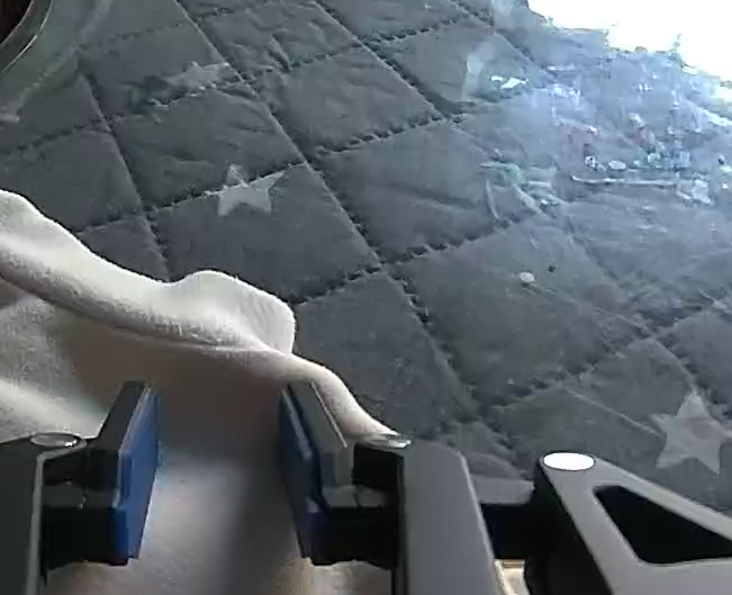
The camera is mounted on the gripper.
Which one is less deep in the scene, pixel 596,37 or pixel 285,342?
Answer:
pixel 285,342
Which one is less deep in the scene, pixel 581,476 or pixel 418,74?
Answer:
pixel 581,476
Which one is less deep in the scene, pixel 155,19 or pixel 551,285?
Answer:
pixel 551,285
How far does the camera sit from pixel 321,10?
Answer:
33.6 cm
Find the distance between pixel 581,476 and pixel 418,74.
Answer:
23.3 cm
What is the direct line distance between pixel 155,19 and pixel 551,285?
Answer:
20.7 cm
